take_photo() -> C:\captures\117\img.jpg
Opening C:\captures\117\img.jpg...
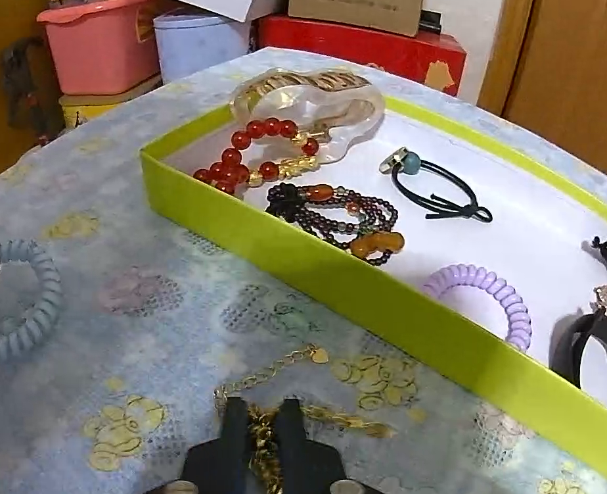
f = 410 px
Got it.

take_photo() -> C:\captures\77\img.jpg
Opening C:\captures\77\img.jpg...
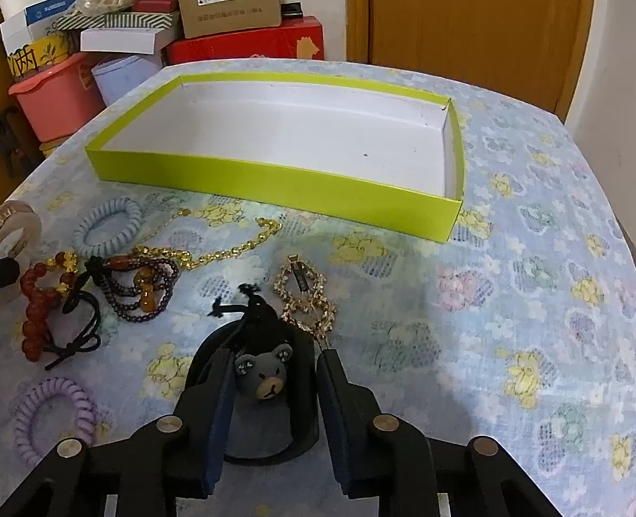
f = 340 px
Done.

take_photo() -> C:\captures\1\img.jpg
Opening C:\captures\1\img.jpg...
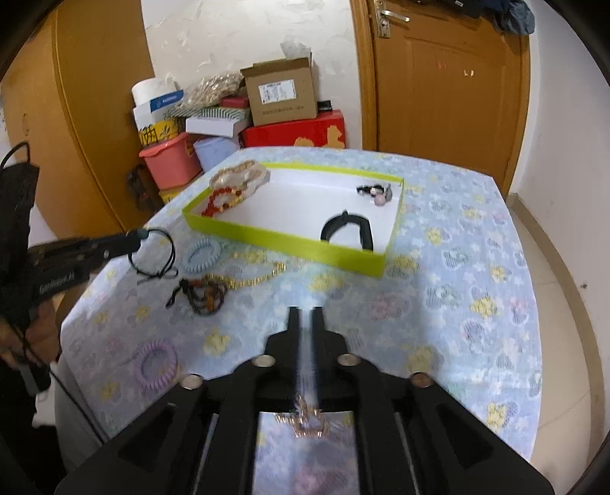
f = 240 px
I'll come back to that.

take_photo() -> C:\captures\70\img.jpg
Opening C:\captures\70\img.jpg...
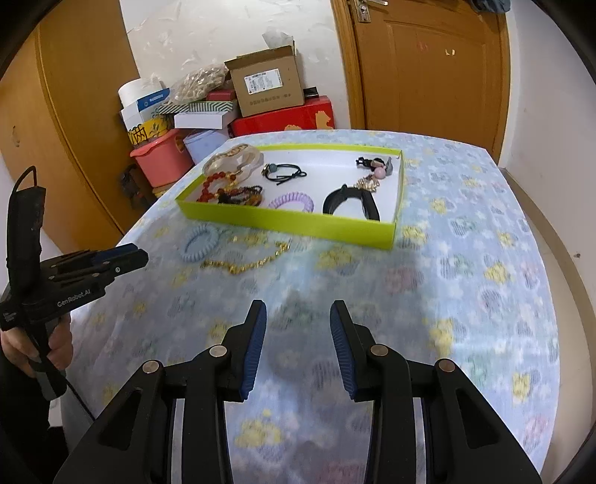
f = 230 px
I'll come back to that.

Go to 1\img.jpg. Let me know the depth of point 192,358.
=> Approximately 0.182 metres.
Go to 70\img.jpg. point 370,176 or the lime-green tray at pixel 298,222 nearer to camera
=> The lime-green tray at pixel 298,222.
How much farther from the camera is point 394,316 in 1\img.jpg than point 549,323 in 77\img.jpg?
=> 0.032 metres.
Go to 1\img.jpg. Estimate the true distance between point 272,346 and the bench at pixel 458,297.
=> Approximately 0.190 metres.
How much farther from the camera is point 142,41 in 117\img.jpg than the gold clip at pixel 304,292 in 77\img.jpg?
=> 0.546 metres.
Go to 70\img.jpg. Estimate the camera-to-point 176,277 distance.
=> Approximately 0.227 metres.
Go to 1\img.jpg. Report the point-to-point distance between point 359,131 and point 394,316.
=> Approximately 0.978 metres.
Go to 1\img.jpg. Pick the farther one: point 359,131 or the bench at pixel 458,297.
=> Point 359,131.
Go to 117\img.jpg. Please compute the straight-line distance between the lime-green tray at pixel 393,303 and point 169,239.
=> Approximately 0.104 metres.
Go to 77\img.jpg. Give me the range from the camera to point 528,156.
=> Approximately 0.268 metres.
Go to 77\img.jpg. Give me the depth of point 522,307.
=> Approximately 0.164 metres.
